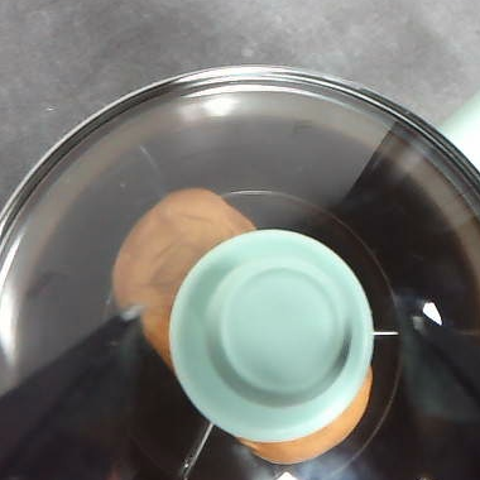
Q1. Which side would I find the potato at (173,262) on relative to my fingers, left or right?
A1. Left.

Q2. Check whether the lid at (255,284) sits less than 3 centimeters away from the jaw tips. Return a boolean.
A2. True

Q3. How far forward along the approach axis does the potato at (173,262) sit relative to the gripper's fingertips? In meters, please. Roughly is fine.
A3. Approx. 0.04 meters.

